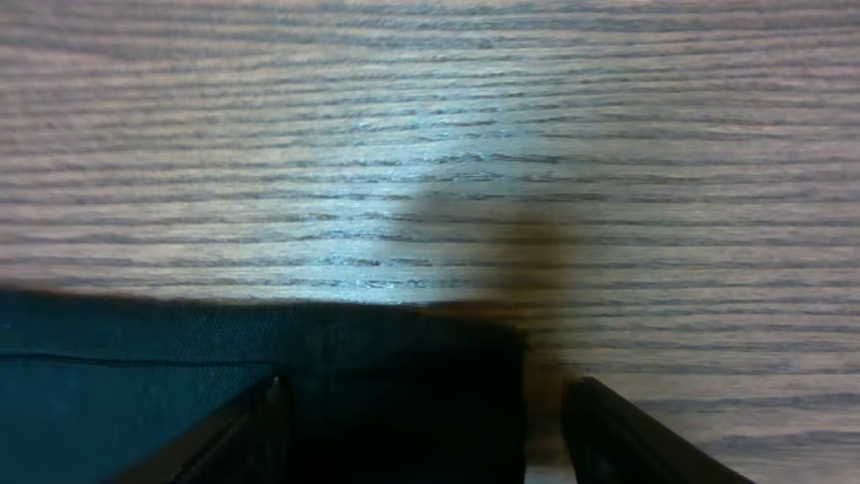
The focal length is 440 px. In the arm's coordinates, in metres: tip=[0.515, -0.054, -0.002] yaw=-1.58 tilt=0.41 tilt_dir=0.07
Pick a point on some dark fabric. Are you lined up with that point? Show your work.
Dark fabric: at (124, 367)
Going straight down, the gripper lands at: (426, 392)
Error right in the image ≈ -0.073 m
Error up in the image ≈ 0.003 m
Image right, in the arm's axes = (cos(yaw), sin(yaw)) = (cos(-1.58), sin(-1.58)) = (-0.009, -1.000)
Image up, in the arm's axes = (-sin(yaw), cos(yaw)) = (1.000, -0.009)
Move = error right × image right + error up × image up = -0.073 × (-0.009, -1.000) + 0.003 × (1.000, -0.009) = (0.004, 0.073) m
New position = tip + move = (0.515, -0.054) + (0.004, 0.073) = (0.519, 0.019) m
Length of the move = √(0.004² + 0.073²) = 0.073 m
Lined up (within 0.02 m)? 0.073 ≥ 0.02, so no
